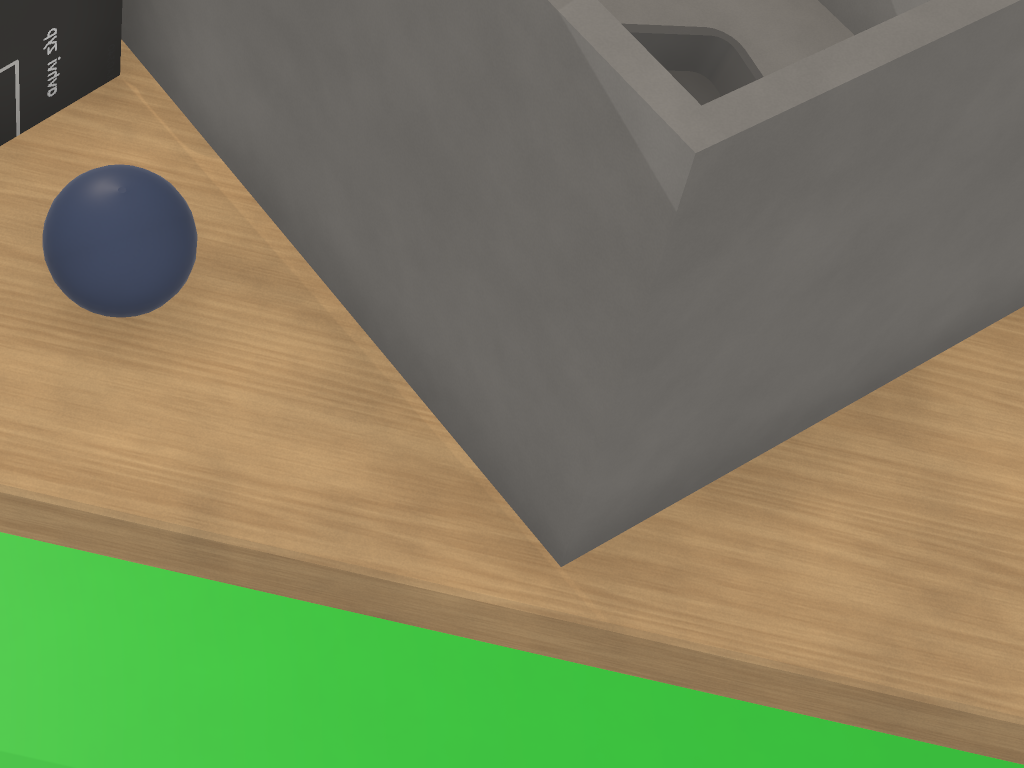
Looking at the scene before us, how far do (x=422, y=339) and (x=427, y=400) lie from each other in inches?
1.12

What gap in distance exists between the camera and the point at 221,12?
856mm

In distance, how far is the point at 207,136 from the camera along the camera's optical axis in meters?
0.913

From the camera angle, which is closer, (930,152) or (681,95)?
(681,95)

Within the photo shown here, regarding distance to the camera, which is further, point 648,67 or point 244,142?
point 244,142

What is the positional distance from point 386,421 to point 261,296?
0.074 meters

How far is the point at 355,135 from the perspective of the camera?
0.809 meters

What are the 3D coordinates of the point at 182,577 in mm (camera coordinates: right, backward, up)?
(-258, -1768, -151)

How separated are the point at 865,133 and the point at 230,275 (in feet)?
0.913

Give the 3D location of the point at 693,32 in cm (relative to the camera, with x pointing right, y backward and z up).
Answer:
(7.6, -95.3, 14.8)

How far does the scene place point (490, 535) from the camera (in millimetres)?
821

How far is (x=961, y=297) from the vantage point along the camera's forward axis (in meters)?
0.876

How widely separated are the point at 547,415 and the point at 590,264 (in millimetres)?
81

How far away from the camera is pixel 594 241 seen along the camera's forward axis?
70.9 centimetres

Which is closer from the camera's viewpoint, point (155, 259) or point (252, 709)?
point (155, 259)

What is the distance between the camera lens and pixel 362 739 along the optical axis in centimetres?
170.8

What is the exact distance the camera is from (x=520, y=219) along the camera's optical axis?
740 millimetres
